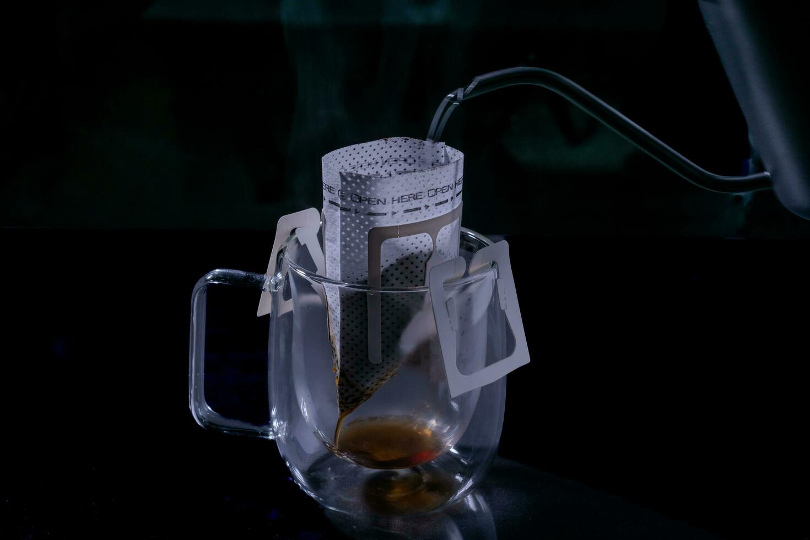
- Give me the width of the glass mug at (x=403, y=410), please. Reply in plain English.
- It's about 125 mm across.
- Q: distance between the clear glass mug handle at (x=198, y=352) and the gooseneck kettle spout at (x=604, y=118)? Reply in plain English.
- Around 187 mm, point to point.
